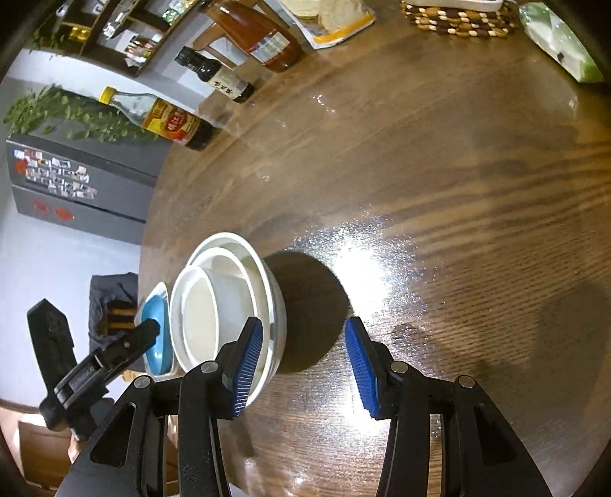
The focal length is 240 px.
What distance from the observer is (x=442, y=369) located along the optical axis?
0.117 meters

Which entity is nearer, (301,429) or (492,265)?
(492,265)

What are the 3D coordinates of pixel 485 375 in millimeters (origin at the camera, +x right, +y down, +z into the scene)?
(111, 70, 99)

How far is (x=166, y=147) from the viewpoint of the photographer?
1182mm

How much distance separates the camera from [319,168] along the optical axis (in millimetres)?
207

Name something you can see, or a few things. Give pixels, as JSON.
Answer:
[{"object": "trivet", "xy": [458, 19]}]

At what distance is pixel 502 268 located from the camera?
0.346 ft

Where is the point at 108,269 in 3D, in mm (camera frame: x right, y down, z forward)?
(-1608, 64, 1450)

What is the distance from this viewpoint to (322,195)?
0.199 meters

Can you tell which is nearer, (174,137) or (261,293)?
(261,293)

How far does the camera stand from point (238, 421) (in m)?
0.213

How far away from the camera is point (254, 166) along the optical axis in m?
0.271

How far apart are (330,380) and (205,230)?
10.20 inches

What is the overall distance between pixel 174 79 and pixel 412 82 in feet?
5.019

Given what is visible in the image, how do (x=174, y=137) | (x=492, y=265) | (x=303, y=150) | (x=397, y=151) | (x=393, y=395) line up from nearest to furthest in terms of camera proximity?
1. (x=393, y=395)
2. (x=492, y=265)
3. (x=397, y=151)
4. (x=303, y=150)
5. (x=174, y=137)

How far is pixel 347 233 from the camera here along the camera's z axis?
178 millimetres

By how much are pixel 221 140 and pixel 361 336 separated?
0.392 m

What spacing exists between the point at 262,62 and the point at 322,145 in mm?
225
